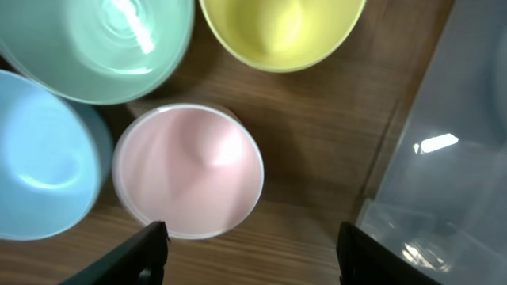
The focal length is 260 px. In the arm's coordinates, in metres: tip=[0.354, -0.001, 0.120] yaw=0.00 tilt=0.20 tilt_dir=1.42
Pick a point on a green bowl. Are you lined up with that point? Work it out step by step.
Green bowl: pixel (99, 48)
Spot straight below the gripper: (250, 180)
Offset right in the picture ~ -0.112 m
Offset up in the picture ~ 0.075 m
Picture right, in the arm's axes = (cos(yaw), sin(yaw)) = (cos(0.00), sin(0.00)) = (1.000, 0.000)
Picture up, in the arm's axes = (-sin(yaw), cos(yaw)) = (0.000, 1.000)
Move = offset right * picture right + offset up * picture up = -0.112 * (1.000, 0.000) + 0.075 * (0.000, 1.000) = (-0.112, 0.075) m
Goal = tip + move = (0.354, -0.001) + (-0.112, 0.075) = (0.242, 0.074) m
Length of the move = sqrt((-0.112)**2 + 0.075**2) = 0.135 m
Lined up (within 0.02 m)? 0.135 >= 0.02, so no
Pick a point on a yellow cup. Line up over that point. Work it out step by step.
Yellow cup: pixel (280, 35)
Spot straight below the gripper: (250, 180)
Offset right in the picture ~ 0.023 m
Offset up in the picture ~ 0.086 m
Picture right, in the arm's axes = (cos(yaw), sin(yaw)) = (cos(0.00), sin(0.00)) = (1.000, 0.000)
Picture up, in the arm's axes = (-sin(yaw), cos(yaw)) = (0.000, 1.000)
Move = offset right * picture right + offset up * picture up = 0.023 * (1.000, 0.000) + 0.086 * (0.000, 1.000) = (0.023, 0.086) m
Goal = tip + move = (0.354, -0.001) + (0.023, 0.086) = (0.377, 0.085) m
Length of the move = sqrt(0.023**2 + 0.086**2) = 0.089 m
Lined up before moving (within 0.02 m)? 0.089 >= 0.02, so no
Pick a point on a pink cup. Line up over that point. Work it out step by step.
Pink cup: pixel (188, 169)
Spot straight below the gripper: (250, 180)
Offset right in the picture ~ -0.048 m
Offset up in the picture ~ -0.017 m (measured in the arm's xy plane; from this camera angle, the point appears above the landing spot)
Picture right, in the arm's axes = (cos(yaw), sin(yaw)) = (cos(0.00), sin(0.00)) = (1.000, 0.000)
Picture up, in the arm's axes = (-sin(yaw), cos(yaw)) = (0.000, 1.000)
Move = offset right * picture right + offset up * picture up = -0.048 * (1.000, 0.000) + (-0.017) * (0.000, 1.000) = (-0.048, -0.017) m
Goal = tip + move = (0.354, -0.001) + (-0.048, -0.017) = (0.306, -0.018) m
Length of the move = sqrt((-0.048)**2 + (-0.017)**2) = 0.051 m
Lined up before moving (within 0.02 m)? 0.051 >= 0.02, so no
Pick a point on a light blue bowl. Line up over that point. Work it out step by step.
Light blue bowl: pixel (55, 137)
Spot straight below the gripper: (250, 180)
Offset right in the picture ~ -0.156 m
Offset up in the picture ~ 0.007 m
Picture right, in the arm's axes = (cos(yaw), sin(yaw)) = (cos(0.00), sin(0.00)) = (1.000, 0.000)
Picture up, in the arm's axes = (-sin(yaw), cos(yaw)) = (0.000, 1.000)
Move = offset right * picture right + offset up * picture up = -0.156 * (1.000, 0.000) + 0.007 * (0.000, 1.000) = (-0.156, 0.007) m
Goal = tip + move = (0.354, -0.001) + (-0.156, 0.007) = (0.198, 0.006) m
Length of the move = sqrt((-0.156)**2 + 0.007**2) = 0.156 m
Lined up before moving (within 0.02 m)? 0.156 >= 0.02, so no
